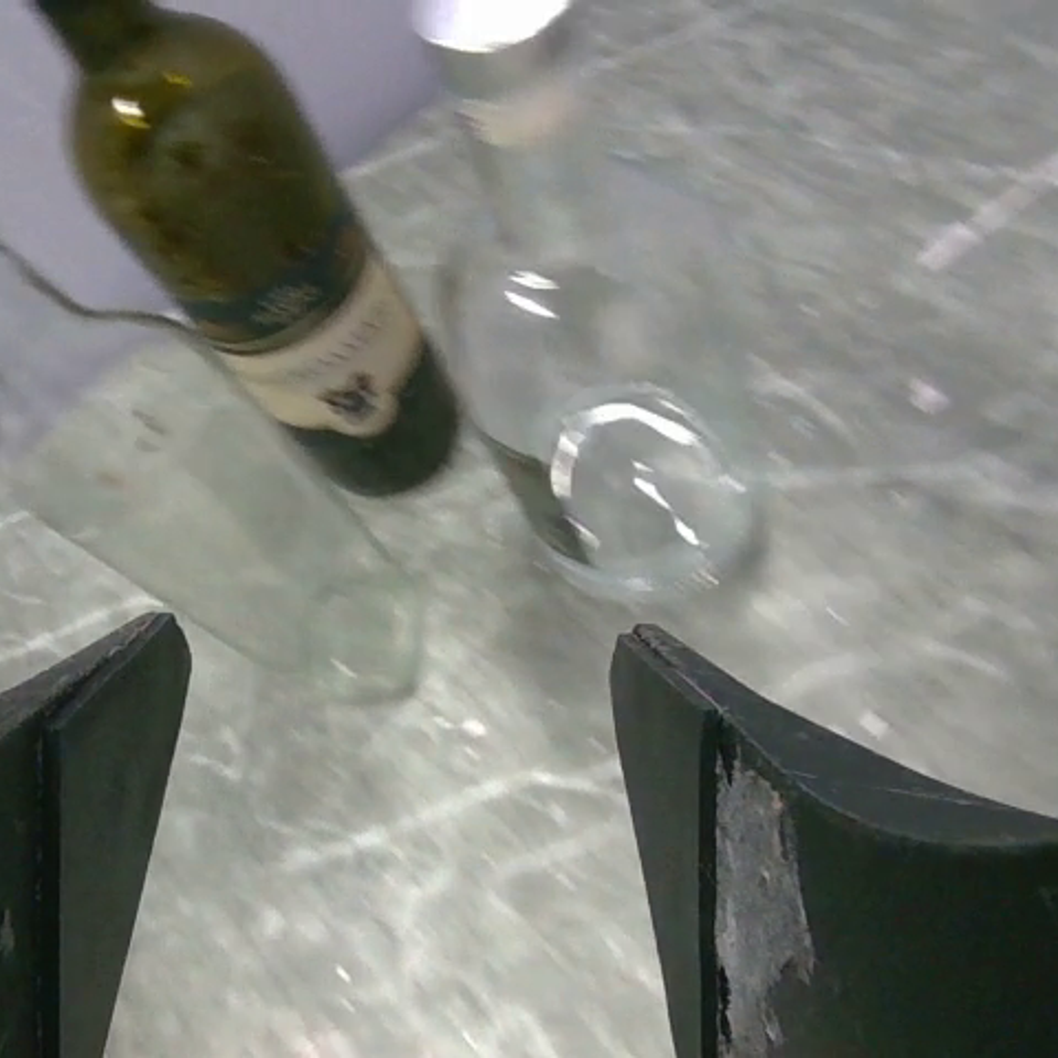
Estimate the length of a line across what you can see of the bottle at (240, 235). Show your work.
Physical size ≈ 6.7 cm
Endpoints: (159, 281), (338, 182)
Size in pixels = √((338 - 159)² + (281 - 182)²) = 205 px
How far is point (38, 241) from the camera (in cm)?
50.3
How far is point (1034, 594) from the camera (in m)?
0.333
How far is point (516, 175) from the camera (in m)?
0.232
